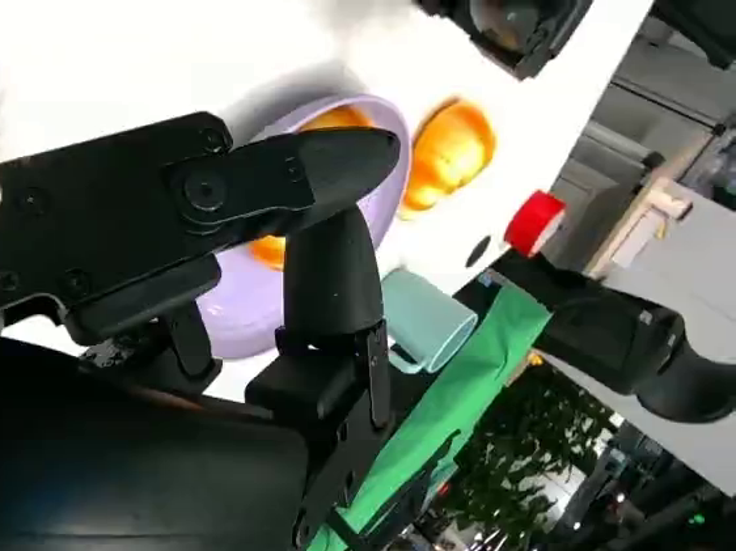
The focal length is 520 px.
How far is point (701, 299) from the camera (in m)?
1.987
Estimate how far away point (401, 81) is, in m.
0.341
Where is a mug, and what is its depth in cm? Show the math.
Position in the image: (423, 326)
Opposite edges: (400, 345), (438, 289)
Size in the image = √((438 − 400)² + (345 − 289)²) = 68 px
Actual size ≈ 7.2 cm
Depth = focal length × actual size / size in the image = 520 × 7.2 / 68 = 55.1 cm
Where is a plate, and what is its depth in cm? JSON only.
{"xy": [232, 326], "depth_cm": 35.9}
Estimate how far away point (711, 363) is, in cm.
143.6
